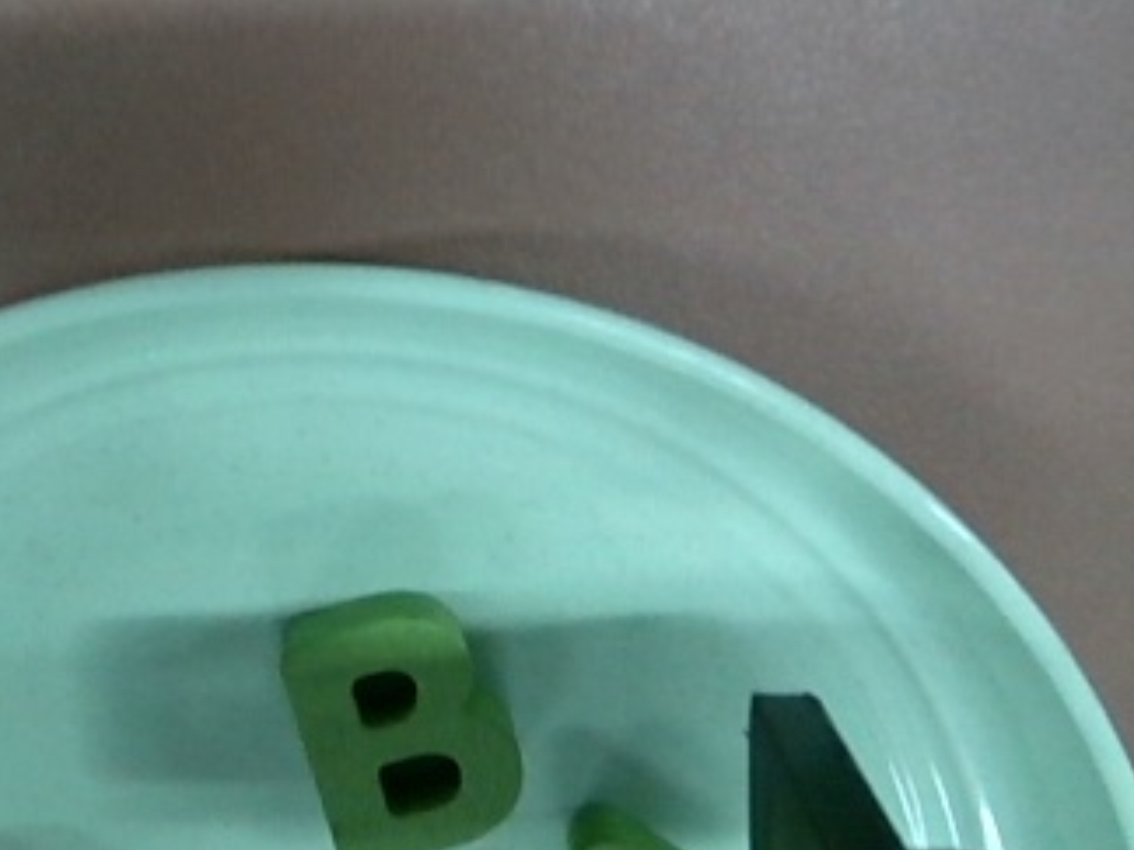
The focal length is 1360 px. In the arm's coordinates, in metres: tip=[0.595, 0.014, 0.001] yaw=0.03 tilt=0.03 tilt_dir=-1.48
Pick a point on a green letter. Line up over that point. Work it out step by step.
Green letter: at (411, 746)
Where the gripper would land: (348, 722)
Offset right in the picture ≈ 0.007 m
Offset up in the picture ≈ 0.000 m
Picture right, in the arm's axes = (cos(yaw), sin(yaw)) = (cos(0.03), sin(0.03)) = (1.000, 0.030)
Picture up, in the arm's axes = (-sin(yaw), cos(yaw)) = (-0.030, 1.000)
Move = offset right × picture right + offset up × picture up = 0.007 × (1.000, 0.030) + 0.000 × (-0.030, 1.000) = (0.007, 0.000) m
New position = tip + move = (0.595, 0.014) + (0.007, 0.000) = (0.602, 0.014) m
Distance to move = √(0.007² + 0.000²) = 0.007 m
Lined up to begin with (within 0.02 m)? 0.007 < 0.02, so yes
